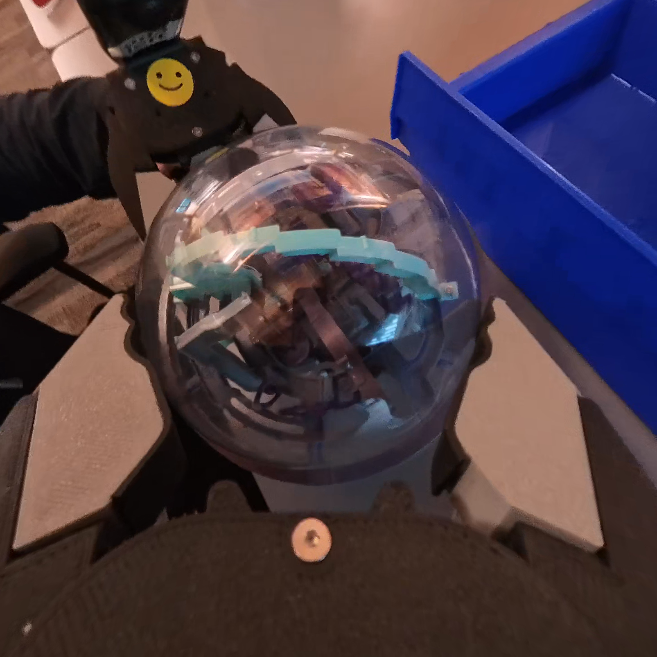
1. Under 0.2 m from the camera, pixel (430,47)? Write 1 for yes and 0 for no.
0
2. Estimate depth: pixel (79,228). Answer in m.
I'd estimate 1.323 m.
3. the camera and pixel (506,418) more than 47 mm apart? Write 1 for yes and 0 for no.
1
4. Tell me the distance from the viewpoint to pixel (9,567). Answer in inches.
The depth is 1.9 in.
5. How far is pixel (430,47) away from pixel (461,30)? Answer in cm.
~3.6 cm
